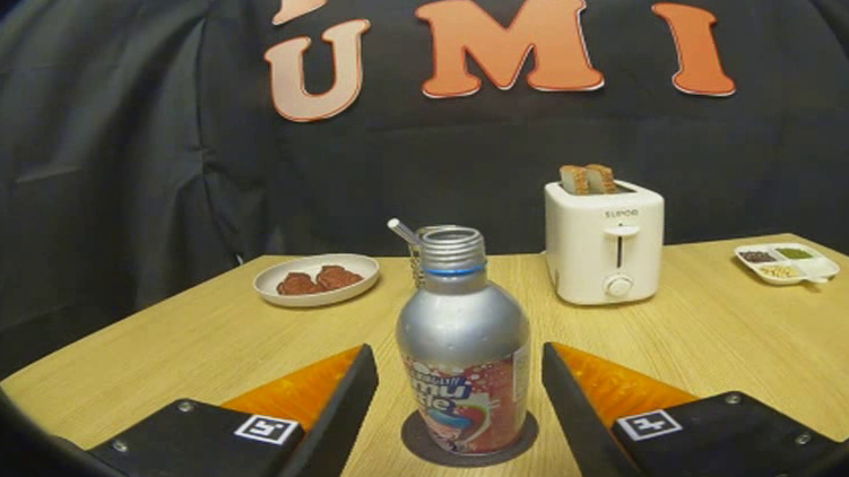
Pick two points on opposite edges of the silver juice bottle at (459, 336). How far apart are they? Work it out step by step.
True span ≈ 7.0 cm
Endpoints: (397, 341), (528, 331)
Span in the image = √((528 − 397)² + (341 − 331)²) = 131 px
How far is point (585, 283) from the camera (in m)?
0.424
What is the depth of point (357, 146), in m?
0.864
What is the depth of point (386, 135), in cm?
83.6
